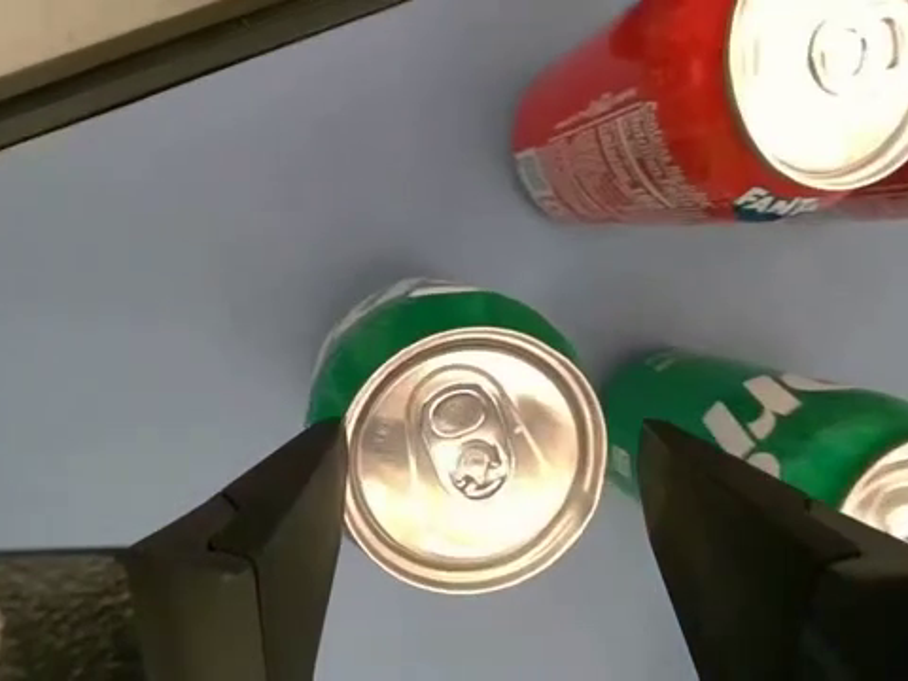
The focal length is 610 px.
[request] How far would the fingers have to move in a straight line to touch the red can at column 734, row 114? Tell me briefly.
[reply] Approximately 7.7cm.
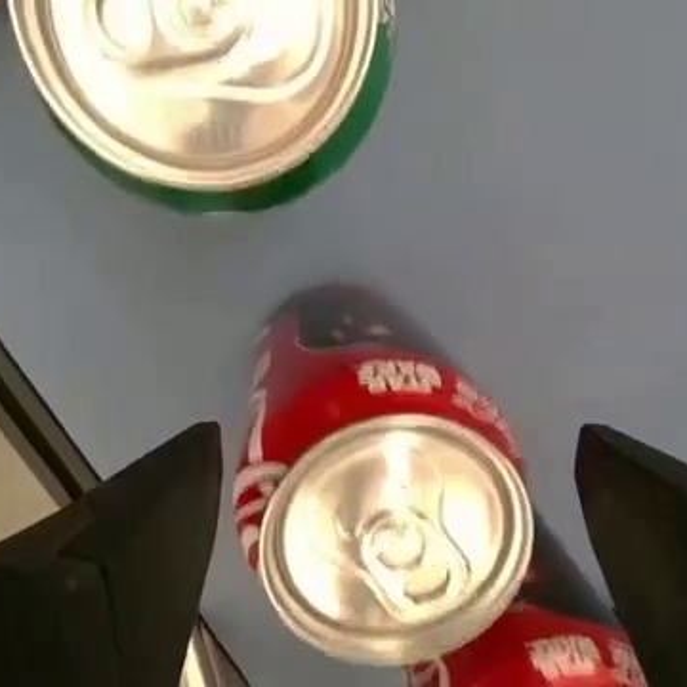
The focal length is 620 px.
[request] How far would the fingers have to move in a straight line to touch the red can at column 394, row 544? Tell me briefly.
[reply] Approximately 1.9cm.
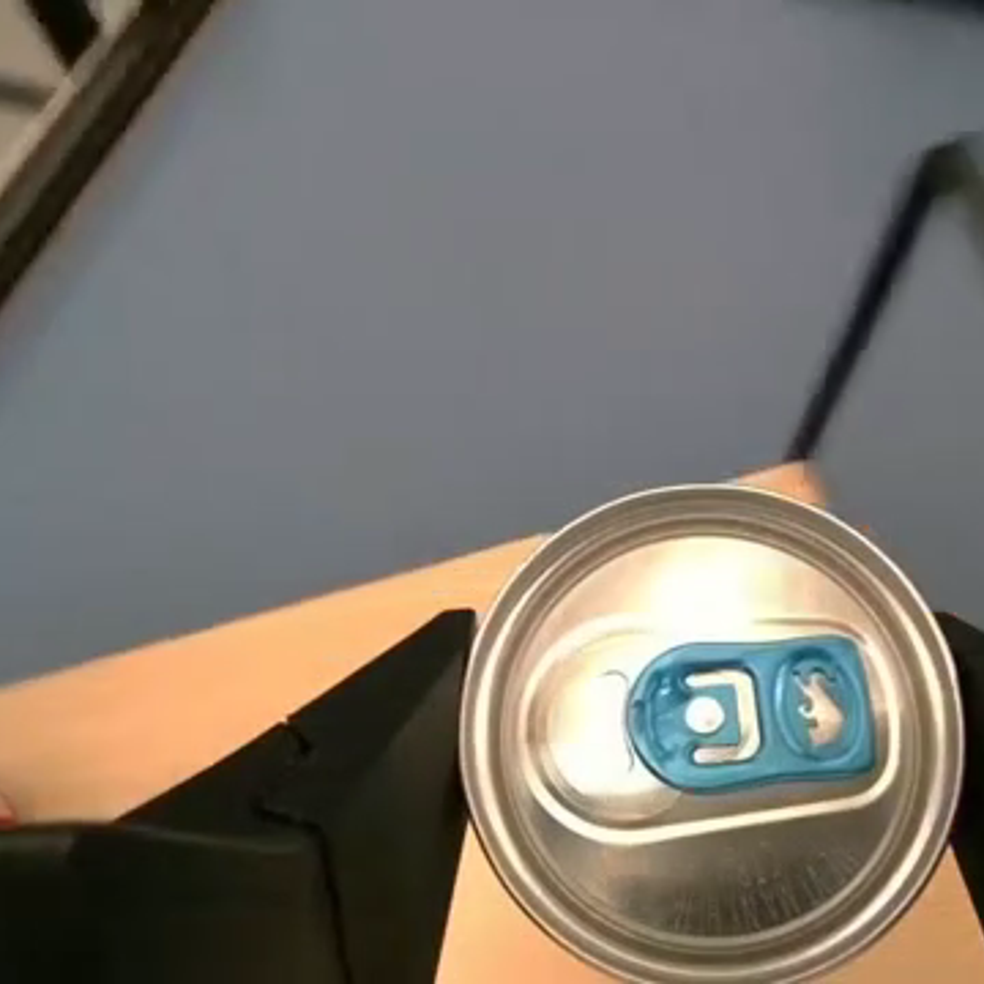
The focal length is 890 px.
[request] How far would the fingers have to move in a straight line to touch the can at column 709, row 717? Tell me briefly.
[reply] Approximately 0.8cm.
